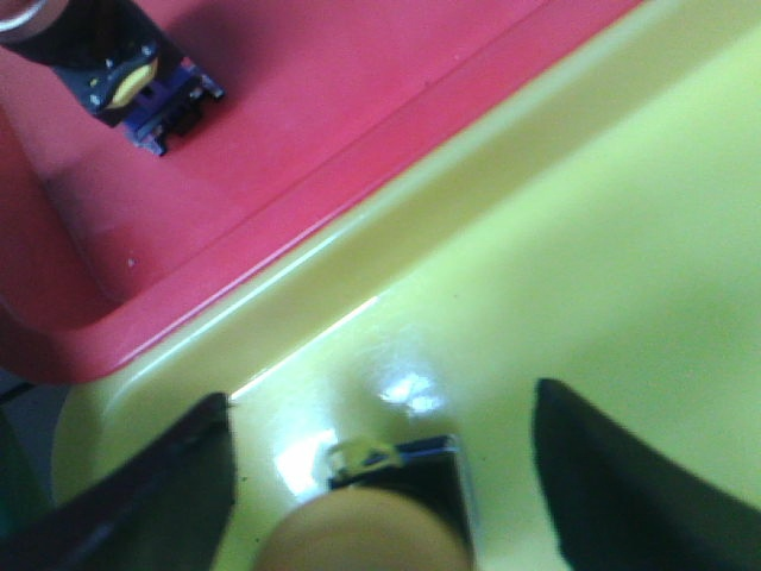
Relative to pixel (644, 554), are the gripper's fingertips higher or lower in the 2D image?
higher

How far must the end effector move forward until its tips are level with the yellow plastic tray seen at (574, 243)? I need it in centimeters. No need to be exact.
6 centimeters

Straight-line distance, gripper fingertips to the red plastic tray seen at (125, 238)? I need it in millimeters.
118 millimeters

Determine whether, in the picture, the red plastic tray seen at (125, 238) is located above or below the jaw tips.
above

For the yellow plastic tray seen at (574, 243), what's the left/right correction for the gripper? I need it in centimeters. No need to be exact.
5 centimeters right

